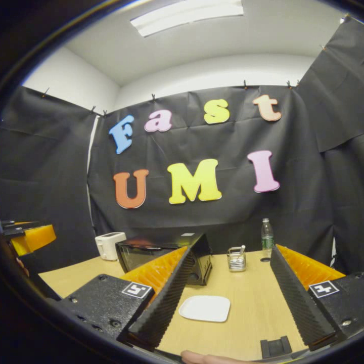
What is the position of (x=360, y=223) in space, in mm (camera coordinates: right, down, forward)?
(859, 243, 410)

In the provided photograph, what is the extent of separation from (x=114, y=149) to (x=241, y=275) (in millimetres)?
1461

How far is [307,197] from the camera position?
77.6 cm

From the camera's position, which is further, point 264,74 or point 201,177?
point 264,74

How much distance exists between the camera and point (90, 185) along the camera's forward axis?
1360 millimetres

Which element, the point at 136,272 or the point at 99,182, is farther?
the point at 99,182

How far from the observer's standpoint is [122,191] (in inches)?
49.52

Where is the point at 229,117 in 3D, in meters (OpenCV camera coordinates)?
(0.342, -0.577, 1.141)

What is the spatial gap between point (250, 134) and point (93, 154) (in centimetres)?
145.5

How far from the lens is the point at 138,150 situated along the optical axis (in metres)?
1.318

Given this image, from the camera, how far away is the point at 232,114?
1.139m

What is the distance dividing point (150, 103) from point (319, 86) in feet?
4.867

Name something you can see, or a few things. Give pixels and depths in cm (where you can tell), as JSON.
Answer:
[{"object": "bare white plate", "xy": [205, 308], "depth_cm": 32.9}, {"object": "metal holder", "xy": [237, 260], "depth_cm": 59.0}, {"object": "oven", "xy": [156, 252], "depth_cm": 53.2}, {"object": "small black block", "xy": [276, 348]}, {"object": "bottle", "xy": [266, 237], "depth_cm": 66.8}]

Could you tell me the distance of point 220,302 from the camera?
346mm

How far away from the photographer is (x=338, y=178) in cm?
61.2

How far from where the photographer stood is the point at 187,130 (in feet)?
4.050

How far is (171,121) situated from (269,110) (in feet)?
2.652

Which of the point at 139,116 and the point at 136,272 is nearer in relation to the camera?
the point at 136,272
